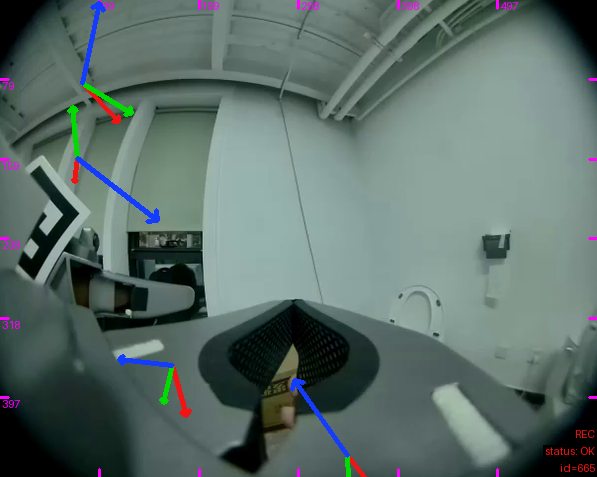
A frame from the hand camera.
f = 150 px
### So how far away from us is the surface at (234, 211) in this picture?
99.7 cm

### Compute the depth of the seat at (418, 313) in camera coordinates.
73.3 cm

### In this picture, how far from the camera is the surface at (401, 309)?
83.3 cm

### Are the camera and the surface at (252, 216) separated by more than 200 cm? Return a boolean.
false

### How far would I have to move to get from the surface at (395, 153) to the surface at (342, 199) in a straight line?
64.6 cm

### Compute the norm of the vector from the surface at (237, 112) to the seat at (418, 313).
205.1 cm

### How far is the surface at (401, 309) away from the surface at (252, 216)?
121.4 cm

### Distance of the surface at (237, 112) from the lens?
100.8 cm

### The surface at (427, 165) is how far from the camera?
83.6 cm

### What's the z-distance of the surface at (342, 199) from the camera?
134.1 cm

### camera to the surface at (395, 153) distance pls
106.2 cm

